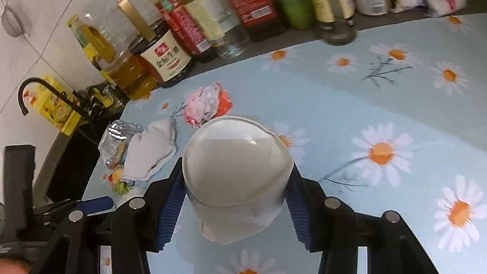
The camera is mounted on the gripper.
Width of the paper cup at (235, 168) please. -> 58 mm
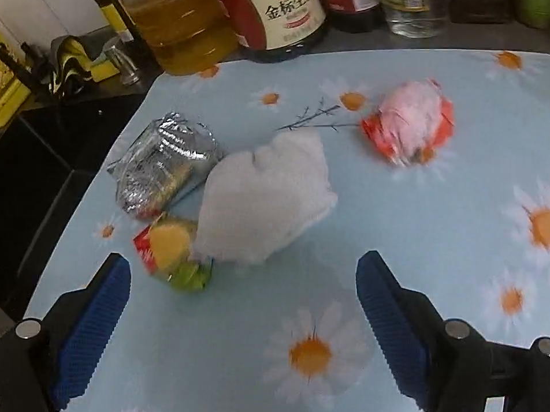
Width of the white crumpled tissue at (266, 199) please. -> 92 mm
